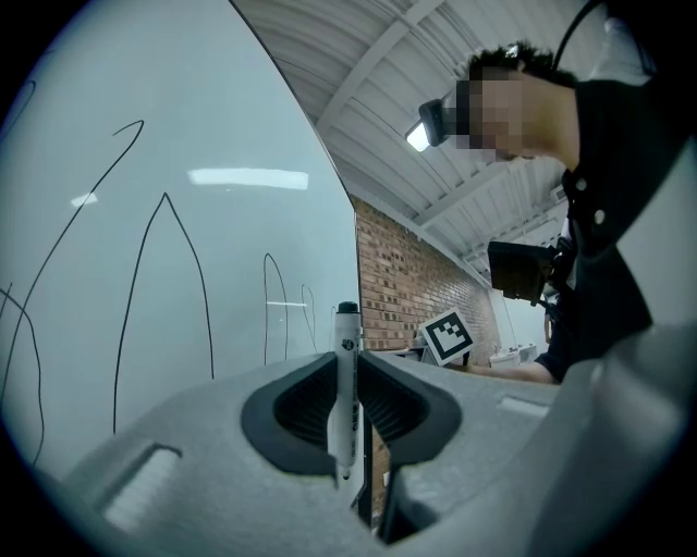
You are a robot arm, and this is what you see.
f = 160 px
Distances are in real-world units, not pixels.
Checking: how far is pixel (401, 270) from pixel (430, 305)? No need to be exact.
53cm.
Checking: how far is pixel (433, 177) from pixel (445, 274)? No need to be exact.
130cm.
Checking: how far is pixel (465, 153) from pixel (210, 311)? No need to be exact.
234cm.
How far off is pixel (401, 270) from whoever took this picture? No need to be exact.
149cm.
